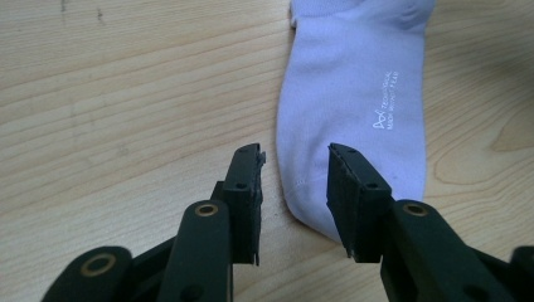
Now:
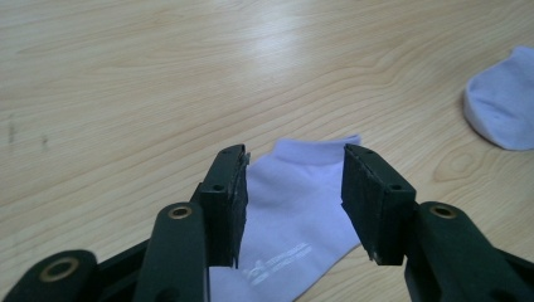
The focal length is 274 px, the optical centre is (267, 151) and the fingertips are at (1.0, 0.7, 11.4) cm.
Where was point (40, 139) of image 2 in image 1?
[95, 12]
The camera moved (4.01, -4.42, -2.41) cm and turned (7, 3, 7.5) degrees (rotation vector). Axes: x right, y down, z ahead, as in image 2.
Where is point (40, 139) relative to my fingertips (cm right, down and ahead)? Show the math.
Match in image 1: (95, 12)
Lens distortion: small
Corrected for the turn = (95, 12) rotated by (-7, -3, -7.5) degrees = (69, 71)
Disparity in y = 71 - 139 = -68 px
Pixels from centre = 71 - 151 = -80 px
Depth = (focal length · move down - pixels from centre · move ahead) / disparity = (274 · (-4.42) - (-80) · (-2.41)) / (-68) = (-1211.08 - 192.8) / (-68) = -1403.88 / (-68) = 20.6 cm
Right of the camera = (x - centre x) · depth / focal length = (40 - 267) · 20.6 / 274 = -17.1 cm
Down from the camera = (y - centre y) · depth / focal length = (139 - 151) · 20.6 / 274 = -0.9 cm
Offset = (right, down, depth) - fingertips = (-17.1, -0.9, 20.6) - (1.0, 0.7, 11.4) = (-18.1, -1.6, 9.2) cm
Between the fingers? no
